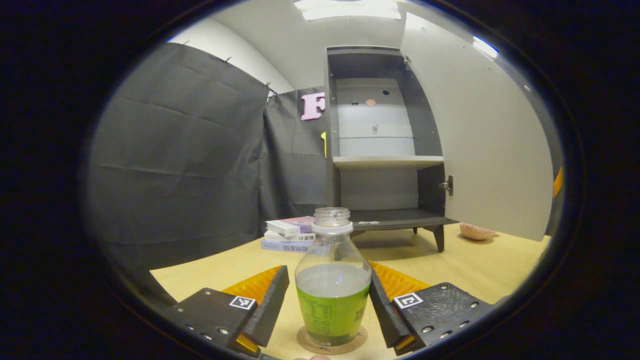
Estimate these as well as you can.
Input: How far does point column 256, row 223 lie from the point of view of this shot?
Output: 41.2 inches or so.
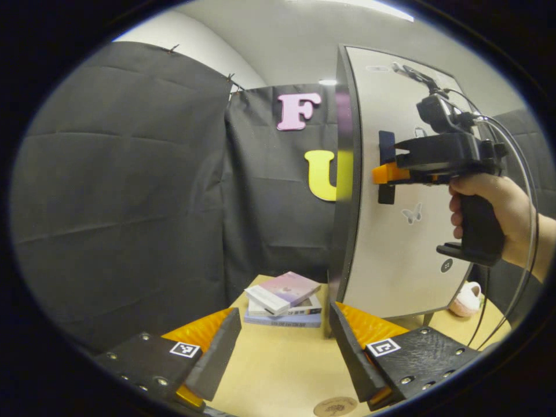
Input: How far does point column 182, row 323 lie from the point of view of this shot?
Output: 28.9 inches or so.
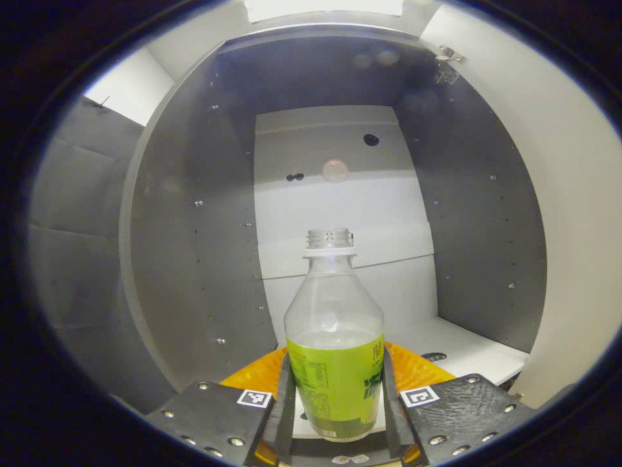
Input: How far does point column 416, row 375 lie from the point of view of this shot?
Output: 2.9 inches or so.
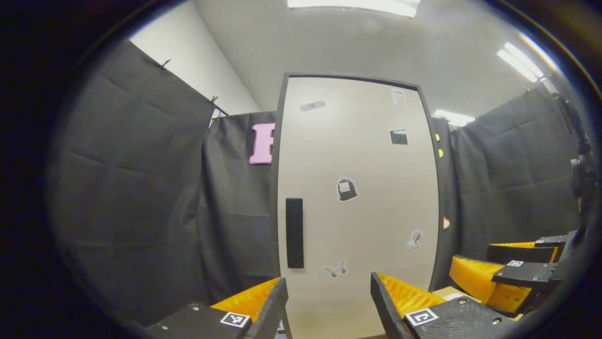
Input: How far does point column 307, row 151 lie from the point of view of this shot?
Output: 14.8 inches or so.
